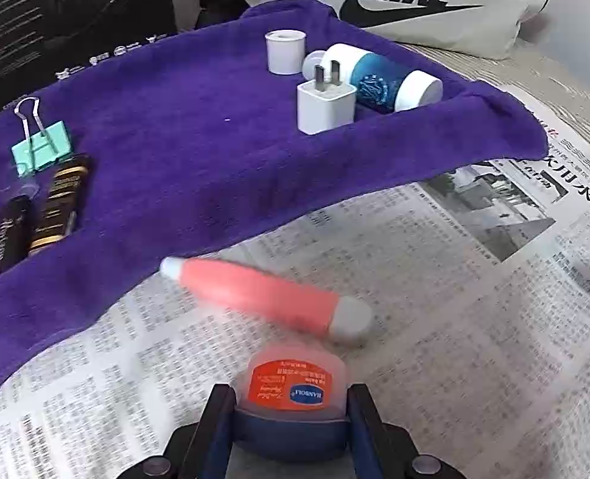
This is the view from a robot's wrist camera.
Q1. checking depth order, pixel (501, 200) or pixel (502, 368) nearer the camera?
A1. Pixel (502, 368).

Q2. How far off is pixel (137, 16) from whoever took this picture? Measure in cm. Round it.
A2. 31 cm.

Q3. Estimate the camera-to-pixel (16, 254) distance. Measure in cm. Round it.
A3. 15 cm.

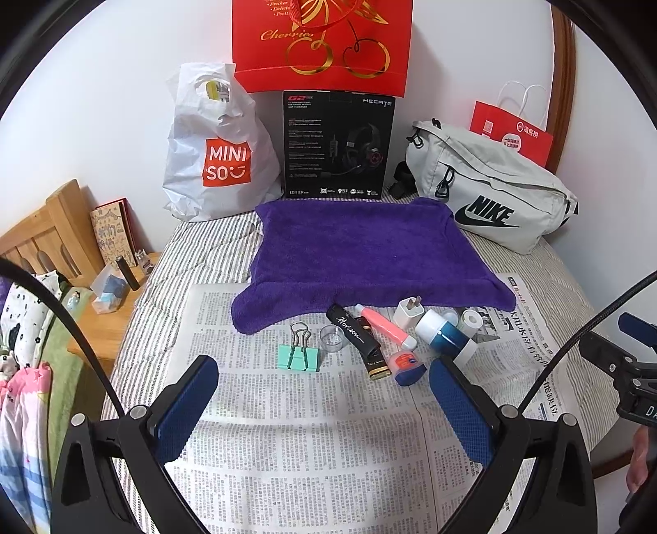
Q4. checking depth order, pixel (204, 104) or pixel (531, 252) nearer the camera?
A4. Pixel (204, 104).

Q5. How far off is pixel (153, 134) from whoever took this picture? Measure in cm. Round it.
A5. 44 cm.

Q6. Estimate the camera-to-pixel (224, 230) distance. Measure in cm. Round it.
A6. 43 cm.

